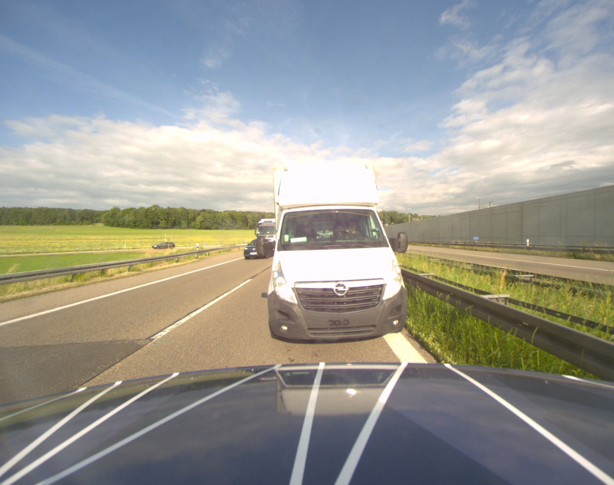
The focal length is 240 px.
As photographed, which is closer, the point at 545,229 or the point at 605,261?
the point at 605,261

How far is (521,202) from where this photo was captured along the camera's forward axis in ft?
91.5

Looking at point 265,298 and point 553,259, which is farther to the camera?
point 553,259

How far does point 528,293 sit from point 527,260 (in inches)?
669

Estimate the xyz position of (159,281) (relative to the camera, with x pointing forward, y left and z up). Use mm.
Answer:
(11139, 6389, -1711)

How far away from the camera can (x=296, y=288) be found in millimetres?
3128

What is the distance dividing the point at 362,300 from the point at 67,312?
784cm

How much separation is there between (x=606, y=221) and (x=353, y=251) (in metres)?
29.6

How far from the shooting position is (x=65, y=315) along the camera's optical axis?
21.2 feet

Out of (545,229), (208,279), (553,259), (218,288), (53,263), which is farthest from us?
(53,263)

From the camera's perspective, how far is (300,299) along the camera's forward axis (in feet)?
9.97

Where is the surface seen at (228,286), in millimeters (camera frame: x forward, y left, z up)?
(9028, 2782, -1597)

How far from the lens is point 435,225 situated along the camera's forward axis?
4934 centimetres

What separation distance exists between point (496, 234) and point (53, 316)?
41491 mm

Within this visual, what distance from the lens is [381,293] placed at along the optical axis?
303 cm

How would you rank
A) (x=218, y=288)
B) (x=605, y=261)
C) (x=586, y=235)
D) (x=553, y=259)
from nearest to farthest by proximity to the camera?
(x=218, y=288) < (x=605, y=261) < (x=553, y=259) < (x=586, y=235)

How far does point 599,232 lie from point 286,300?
30848 mm

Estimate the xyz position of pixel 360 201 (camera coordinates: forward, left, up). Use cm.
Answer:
(426, -97, 73)

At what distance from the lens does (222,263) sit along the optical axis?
18206mm

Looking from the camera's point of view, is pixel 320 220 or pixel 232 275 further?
pixel 232 275

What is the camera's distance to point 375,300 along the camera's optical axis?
3.03 metres

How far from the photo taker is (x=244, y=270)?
1366 cm

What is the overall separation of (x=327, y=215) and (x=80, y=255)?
57864 millimetres
